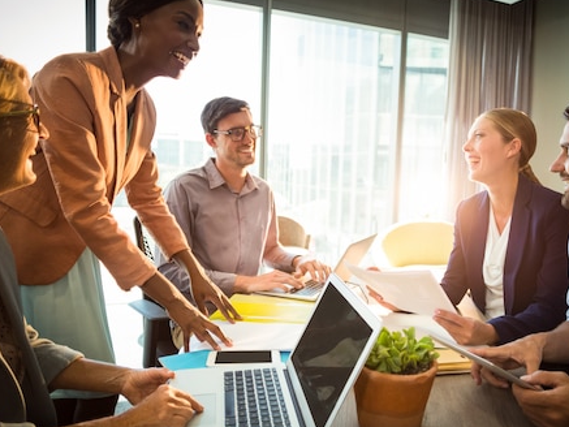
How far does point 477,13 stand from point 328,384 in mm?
5022

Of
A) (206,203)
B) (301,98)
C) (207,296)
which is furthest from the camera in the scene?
(301,98)

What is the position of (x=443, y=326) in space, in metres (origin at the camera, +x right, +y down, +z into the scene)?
(0.47, 0.33, 1.35)

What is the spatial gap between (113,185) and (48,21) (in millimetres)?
2656

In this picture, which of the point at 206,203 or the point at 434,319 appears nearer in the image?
the point at 434,319

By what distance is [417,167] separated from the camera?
16.4ft

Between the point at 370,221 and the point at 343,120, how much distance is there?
1.12 m

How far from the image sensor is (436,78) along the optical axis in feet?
16.4

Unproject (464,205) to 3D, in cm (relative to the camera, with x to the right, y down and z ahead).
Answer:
(79, -4, 200)

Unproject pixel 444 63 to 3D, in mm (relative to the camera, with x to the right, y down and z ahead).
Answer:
(1761, -1651, 5036)

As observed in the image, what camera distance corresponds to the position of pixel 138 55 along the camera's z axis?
1.63 meters

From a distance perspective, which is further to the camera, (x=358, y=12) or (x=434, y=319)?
(x=358, y=12)

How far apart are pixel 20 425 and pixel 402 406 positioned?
66 cm

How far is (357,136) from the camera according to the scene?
4835 millimetres

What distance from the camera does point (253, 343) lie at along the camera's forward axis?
1.34 meters

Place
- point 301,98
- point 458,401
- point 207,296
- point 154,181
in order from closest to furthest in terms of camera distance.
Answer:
point 458,401 < point 207,296 < point 154,181 < point 301,98

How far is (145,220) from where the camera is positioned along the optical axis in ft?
6.22

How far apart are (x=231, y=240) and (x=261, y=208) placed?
0.23 meters

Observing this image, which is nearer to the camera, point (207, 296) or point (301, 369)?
point (301, 369)

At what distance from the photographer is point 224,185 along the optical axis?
2350 millimetres

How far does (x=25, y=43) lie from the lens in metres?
3.62

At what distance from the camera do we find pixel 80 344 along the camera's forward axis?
5.39ft

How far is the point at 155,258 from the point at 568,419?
5.98 feet
